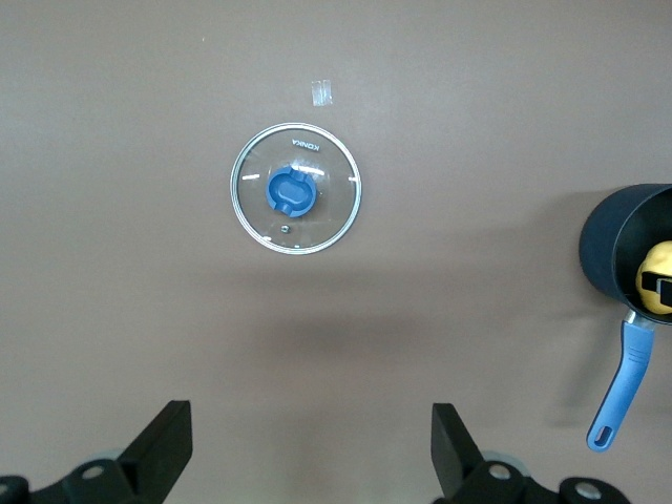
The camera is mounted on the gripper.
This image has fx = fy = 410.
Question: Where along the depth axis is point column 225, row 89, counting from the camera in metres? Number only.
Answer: 0.516

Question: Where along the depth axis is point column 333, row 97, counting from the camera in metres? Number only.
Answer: 0.515

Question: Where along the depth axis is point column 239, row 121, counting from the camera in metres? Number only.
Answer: 0.523

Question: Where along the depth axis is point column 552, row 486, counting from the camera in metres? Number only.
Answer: 0.610

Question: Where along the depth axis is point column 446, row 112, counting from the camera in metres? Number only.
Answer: 0.516

